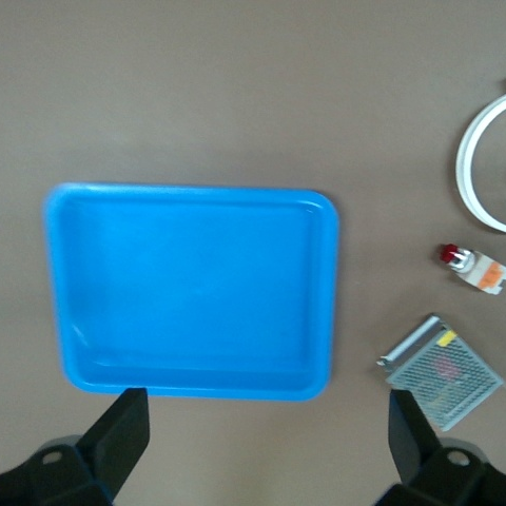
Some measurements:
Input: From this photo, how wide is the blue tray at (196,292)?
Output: 33.4cm
